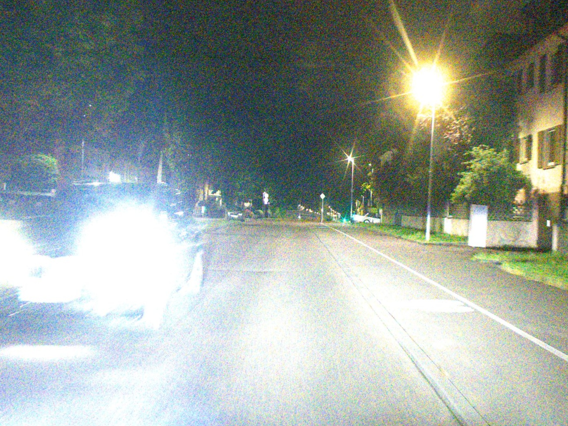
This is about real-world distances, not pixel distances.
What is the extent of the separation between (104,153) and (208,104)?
29.0 m

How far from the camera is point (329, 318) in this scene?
9.08 m

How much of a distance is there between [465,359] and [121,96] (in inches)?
472

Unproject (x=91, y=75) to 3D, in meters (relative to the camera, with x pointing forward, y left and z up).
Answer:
(13.73, 3.94, 2.69)

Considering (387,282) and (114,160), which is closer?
(387,282)

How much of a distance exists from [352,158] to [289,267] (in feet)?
159

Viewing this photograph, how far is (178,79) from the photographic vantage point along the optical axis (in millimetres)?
33919

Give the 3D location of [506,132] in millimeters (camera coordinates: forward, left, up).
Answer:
(28540, -9769, 3373)

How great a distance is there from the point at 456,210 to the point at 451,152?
13.4 ft

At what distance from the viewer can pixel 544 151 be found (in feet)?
83.3

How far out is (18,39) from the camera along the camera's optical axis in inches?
593

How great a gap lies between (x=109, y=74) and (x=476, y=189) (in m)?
15.7

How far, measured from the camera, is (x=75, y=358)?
6.68 m

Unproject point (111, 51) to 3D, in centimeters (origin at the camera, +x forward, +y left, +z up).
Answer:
(1534, 394, 354)

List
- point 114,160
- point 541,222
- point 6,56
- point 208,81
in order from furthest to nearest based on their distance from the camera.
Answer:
point 114,160
point 208,81
point 541,222
point 6,56

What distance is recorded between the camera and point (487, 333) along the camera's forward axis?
7835 mm

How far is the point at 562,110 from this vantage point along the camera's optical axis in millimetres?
23740

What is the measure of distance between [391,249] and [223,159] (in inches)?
1295

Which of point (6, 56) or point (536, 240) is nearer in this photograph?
point (6, 56)

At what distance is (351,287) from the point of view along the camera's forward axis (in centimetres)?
1244

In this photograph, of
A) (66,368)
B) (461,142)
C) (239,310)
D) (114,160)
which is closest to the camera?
(66,368)

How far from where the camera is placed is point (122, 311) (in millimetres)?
7605

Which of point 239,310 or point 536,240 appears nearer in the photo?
point 239,310
